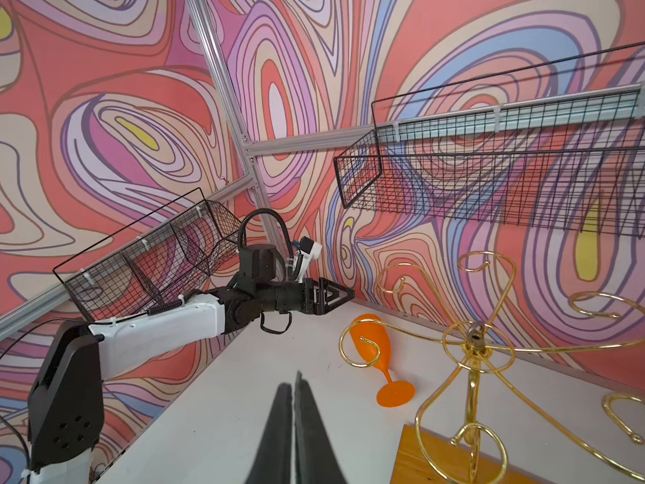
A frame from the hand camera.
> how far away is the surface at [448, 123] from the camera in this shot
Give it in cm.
~47.2 cm
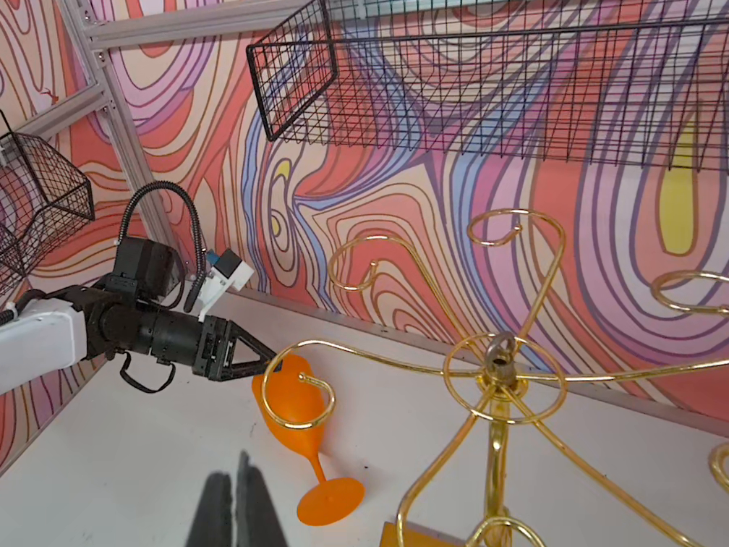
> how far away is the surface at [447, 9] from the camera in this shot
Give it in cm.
~52.0 cm
